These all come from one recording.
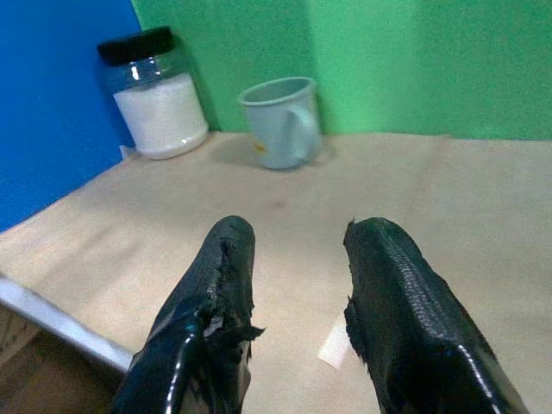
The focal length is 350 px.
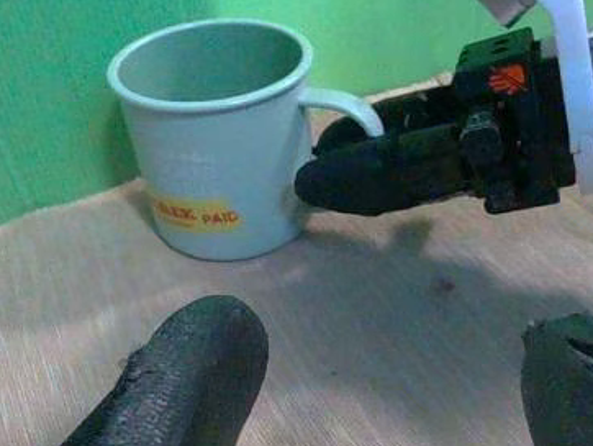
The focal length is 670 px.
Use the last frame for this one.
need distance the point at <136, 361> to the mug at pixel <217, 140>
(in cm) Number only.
20.3
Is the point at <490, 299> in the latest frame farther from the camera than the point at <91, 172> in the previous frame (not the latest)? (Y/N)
N
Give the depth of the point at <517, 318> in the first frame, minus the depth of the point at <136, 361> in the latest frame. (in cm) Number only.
10.3
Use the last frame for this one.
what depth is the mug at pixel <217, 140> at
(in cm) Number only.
27.7
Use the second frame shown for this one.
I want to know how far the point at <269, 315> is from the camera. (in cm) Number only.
28.0
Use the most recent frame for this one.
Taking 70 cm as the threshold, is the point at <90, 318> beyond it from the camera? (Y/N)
N
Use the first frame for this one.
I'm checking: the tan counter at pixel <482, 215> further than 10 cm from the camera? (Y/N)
Y
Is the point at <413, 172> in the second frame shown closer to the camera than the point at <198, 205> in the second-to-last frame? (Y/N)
Y
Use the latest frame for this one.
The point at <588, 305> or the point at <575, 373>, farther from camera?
point at <588, 305>
